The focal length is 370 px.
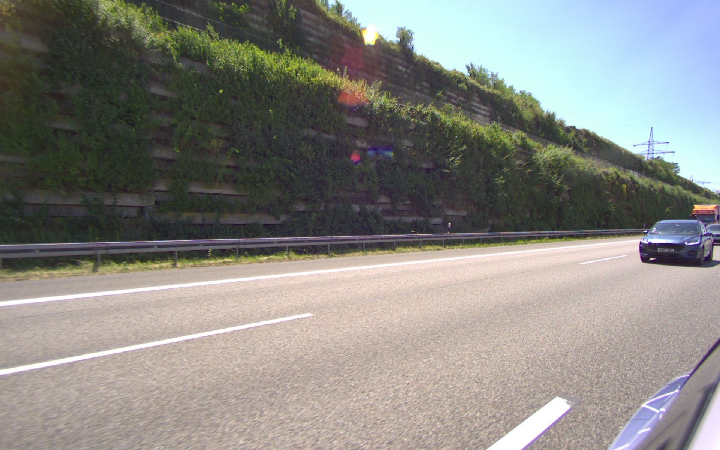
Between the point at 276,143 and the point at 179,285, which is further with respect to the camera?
the point at 276,143

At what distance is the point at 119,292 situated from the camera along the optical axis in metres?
7.75

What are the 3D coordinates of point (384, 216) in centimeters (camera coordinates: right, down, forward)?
(169, -26, 2173)

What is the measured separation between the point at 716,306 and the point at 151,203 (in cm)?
1603

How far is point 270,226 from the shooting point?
17453 millimetres

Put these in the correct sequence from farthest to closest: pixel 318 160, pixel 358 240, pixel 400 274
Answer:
pixel 318 160 > pixel 358 240 > pixel 400 274

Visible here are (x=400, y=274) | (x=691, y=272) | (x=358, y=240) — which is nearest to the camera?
(x=400, y=274)

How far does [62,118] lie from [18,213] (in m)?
3.29

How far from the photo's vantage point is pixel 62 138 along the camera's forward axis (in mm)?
13105

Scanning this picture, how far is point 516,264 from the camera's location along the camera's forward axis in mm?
12586

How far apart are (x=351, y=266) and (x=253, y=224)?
6463mm

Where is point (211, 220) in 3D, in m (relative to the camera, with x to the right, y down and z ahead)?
(-5.93, -0.01, 15.38)

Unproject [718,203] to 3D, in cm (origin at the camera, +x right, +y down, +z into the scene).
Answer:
(4809, -227, 4932)

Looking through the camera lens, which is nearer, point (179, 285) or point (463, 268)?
point (179, 285)

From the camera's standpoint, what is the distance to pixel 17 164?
1141 cm

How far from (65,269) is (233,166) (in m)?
8.39

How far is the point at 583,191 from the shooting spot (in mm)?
42758

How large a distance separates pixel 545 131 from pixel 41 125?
51530 mm

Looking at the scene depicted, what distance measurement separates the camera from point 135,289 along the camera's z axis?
8.09 metres

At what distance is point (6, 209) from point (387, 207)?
17.4m

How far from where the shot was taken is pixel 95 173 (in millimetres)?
12652

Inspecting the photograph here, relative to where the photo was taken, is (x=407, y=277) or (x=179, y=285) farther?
(x=407, y=277)

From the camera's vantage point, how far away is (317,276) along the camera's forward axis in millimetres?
9764
